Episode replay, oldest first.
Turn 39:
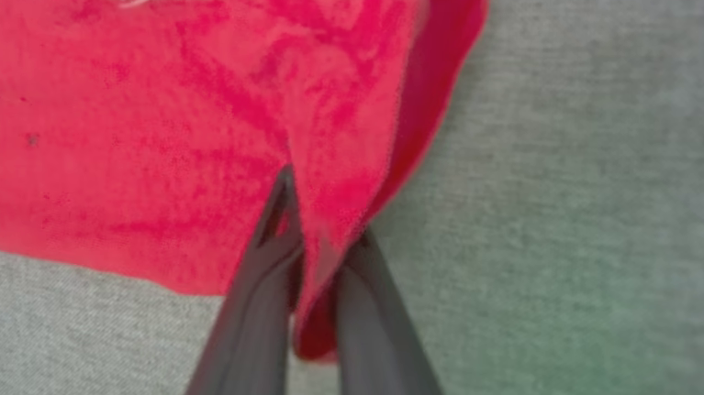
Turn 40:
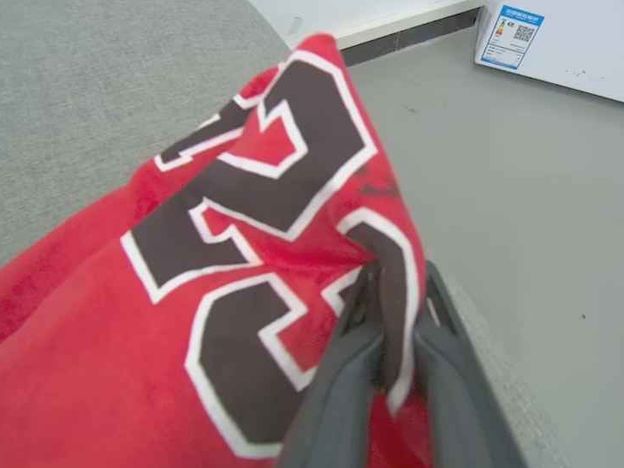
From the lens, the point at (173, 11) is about 281 millimeters away.
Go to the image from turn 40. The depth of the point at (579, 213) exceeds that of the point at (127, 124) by 302 millimeters.
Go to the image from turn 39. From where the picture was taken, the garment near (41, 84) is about 111 millimeters away.
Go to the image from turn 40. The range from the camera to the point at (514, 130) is 620 millimeters.
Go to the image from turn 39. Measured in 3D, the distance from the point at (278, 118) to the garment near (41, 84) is 71 millimeters.
